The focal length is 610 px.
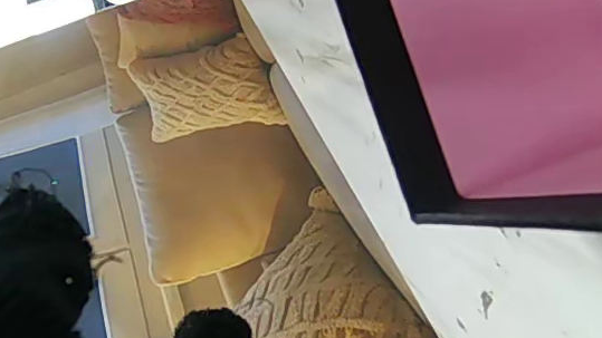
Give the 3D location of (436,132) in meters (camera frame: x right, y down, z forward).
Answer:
(0.036, -0.009, 0.173)

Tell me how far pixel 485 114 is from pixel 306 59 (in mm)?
383

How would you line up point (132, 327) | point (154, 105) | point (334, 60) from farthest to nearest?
1. point (154, 105)
2. point (132, 327)
3. point (334, 60)

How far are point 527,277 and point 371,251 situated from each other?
33.1 cm

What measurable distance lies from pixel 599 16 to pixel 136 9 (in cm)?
89.0

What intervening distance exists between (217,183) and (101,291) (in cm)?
19.1

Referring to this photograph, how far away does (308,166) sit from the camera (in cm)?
73.4

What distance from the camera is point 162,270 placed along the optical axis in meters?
0.616

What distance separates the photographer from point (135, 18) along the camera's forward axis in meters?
0.973

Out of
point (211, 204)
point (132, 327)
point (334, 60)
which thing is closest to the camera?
point (334, 60)

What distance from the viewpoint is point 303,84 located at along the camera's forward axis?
589 mm

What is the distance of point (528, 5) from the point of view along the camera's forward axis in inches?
7.22

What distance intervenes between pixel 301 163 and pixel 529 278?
0.468 metres

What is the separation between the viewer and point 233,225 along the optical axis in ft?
2.191

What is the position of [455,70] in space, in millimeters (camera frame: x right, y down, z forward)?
(41, -26, 176)

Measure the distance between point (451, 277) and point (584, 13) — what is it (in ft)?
0.745

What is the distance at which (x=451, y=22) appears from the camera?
17.8 centimetres

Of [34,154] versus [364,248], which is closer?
[364,248]

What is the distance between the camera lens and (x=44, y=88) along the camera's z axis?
35.98 inches

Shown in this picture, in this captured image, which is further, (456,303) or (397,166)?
(456,303)

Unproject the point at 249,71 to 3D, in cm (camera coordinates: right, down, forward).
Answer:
(-7.7, -13.8, 90.3)

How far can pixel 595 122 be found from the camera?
7.27 inches

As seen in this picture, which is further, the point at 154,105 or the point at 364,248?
the point at 154,105
